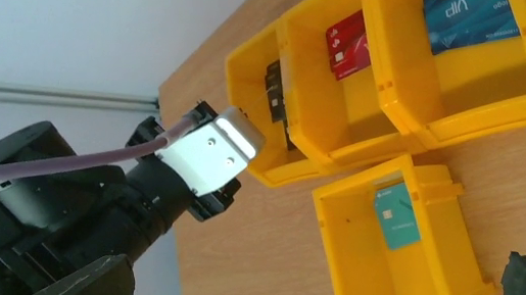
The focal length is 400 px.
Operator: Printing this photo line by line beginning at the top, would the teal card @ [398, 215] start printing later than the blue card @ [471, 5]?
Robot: yes
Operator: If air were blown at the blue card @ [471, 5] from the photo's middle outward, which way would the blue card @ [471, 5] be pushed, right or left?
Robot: right
